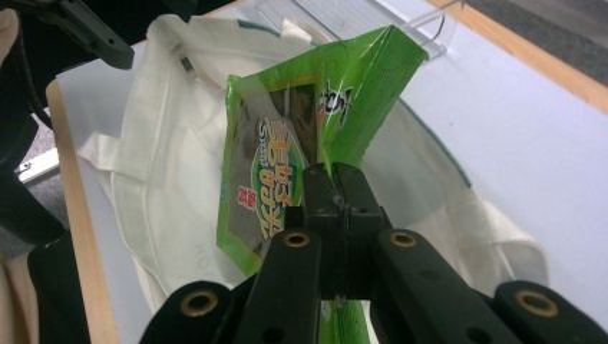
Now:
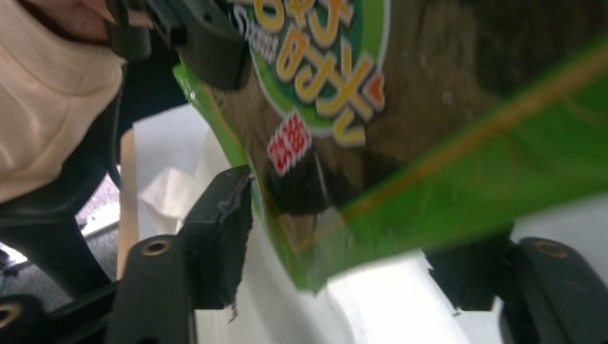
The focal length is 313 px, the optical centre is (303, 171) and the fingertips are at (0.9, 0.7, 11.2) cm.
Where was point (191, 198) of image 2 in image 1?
[120, 156]
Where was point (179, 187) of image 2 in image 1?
[108, 148]
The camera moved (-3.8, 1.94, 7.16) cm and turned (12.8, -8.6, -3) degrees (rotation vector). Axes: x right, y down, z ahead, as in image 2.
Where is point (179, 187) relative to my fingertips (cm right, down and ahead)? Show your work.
Match in image 1: (108, 148)
Lens distortion: small
Corrected for the turn = (108, 148) rotated by (-12.8, 8.6, 3) degrees = (167, 209)
Shift in y = 209 - 187 = 22 px
Pixels from centre = 209 - 171 = 38 px
Depth = (focal length · move down - pixels from centre · move ahead) / shift = (313 · 1.94 - 38 · 7.16) / 22 = (607.22 - 272.08) / 22 = 335.14 / 22 = 15.2 cm
Right of the camera = (x - centre x) · depth / focal length = (179 - 303) · 15.2 / 313 = -6.0 cm
Down from the camera = (y - centre y) · depth / focal length = (187 - 171) · 15.2 / 313 = 0.8 cm
Offset = (right, down, depth) - fingertips = (-6.0, 0.8, 15.2) - (0.9, 0.7, 11.2) = (-6.9, 0.1, 4.0) cm
Would the fingertips close on that exact spot? no
